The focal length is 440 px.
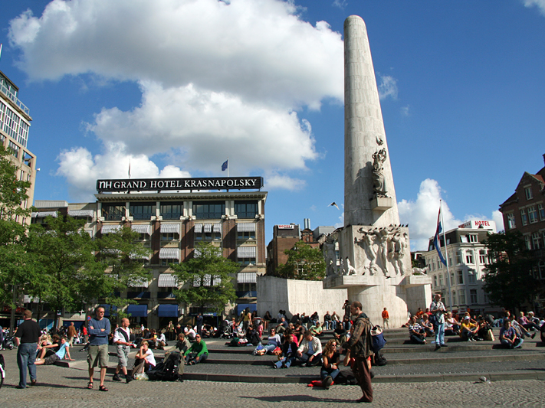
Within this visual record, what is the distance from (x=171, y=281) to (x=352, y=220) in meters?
38.6

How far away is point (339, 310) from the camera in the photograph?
106ft

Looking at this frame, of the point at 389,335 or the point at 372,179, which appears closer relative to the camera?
the point at 389,335

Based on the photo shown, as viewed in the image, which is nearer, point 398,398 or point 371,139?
point 398,398

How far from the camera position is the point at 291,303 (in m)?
29.6

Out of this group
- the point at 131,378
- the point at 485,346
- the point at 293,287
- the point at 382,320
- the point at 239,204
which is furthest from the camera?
the point at 239,204

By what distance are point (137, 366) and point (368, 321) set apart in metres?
6.65

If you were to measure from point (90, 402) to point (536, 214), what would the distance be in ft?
181

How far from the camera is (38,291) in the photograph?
26142mm

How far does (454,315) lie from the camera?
22.2 metres

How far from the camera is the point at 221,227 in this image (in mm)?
57939

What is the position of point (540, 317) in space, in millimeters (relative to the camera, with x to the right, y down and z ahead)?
(21346, 9034, 35218)

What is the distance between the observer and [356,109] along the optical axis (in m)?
21.0

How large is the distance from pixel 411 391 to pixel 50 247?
101 ft

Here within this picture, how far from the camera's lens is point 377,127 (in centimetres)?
2103

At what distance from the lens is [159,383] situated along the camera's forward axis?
10.9 meters

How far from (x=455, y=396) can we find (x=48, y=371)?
11.5 m

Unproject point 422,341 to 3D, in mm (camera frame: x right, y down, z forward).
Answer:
(5078, 4669, 14862)

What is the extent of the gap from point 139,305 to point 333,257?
130ft

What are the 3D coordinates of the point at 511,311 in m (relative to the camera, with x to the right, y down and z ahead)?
(27.09, 12.25, 50.06)

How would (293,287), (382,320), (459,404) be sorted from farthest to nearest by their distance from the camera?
1. (293,287)
2. (382,320)
3. (459,404)

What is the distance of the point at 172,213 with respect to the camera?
5948 cm
